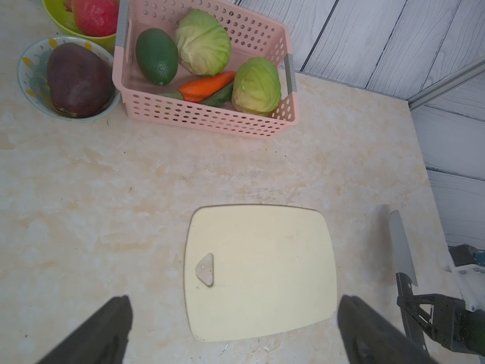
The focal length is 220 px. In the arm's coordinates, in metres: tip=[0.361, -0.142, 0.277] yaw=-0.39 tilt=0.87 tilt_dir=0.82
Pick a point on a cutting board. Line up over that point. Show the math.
Cutting board: pixel (259, 252)
Spot straight below the gripper: (155, 264)
Error right in the image ≈ 0.171 m
Error up in the image ≈ 0.014 m
Image right, in the arm's axes = (cos(yaw), sin(yaw)) = (cos(-0.39), sin(-0.39)) = (0.925, -0.380)
Image up, in the arm's axes = (-sin(yaw), cos(yaw)) = (0.380, 0.925)
Move = error right · image right + error up · image up = 0.171 · (0.925, -0.380) + 0.014 · (0.380, 0.925) = (0.163, -0.052) m
Goal = tip + move = (0.361, -0.142) + (0.163, -0.052) = (0.524, -0.194) m
Distance to move = √(0.163² + (-0.052)²) = 0.171 m
Lined up before the move (within 0.02 m)? 0.171 ≥ 0.02, so no
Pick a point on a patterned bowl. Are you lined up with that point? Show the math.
Patterned bowl: pixel (33, 63)
Spot straight below the gripper: (155, 264)
Error right in the image ≈ -0.183 m
Error up in the image ≈ 0.236 m
Image right, in the arm's axes = (cos(yaw), sin(yaw)) = (cos(-0.39), sin(-0.39)) = (0.925, -0.380)
Image up, in the arm's axes = (-sin(yaw), cos(yaw)) = (0.380, 0.925)
Move = error right · image right + error up · image up = -0.183 · (0.925, -0.380) + 0.236 · (0.380, 0.925) = (-0.080, 0.288) m
Goal = tip + move = (0.361, -0.142) + (-0.080, 0.288) = (0.281, 0.146) m
Distance to move = √((-0.080)² + 0.288²) = 0.299 m
Lined up (within 0.02 m)? 0.299 ≥ 0.02, so no
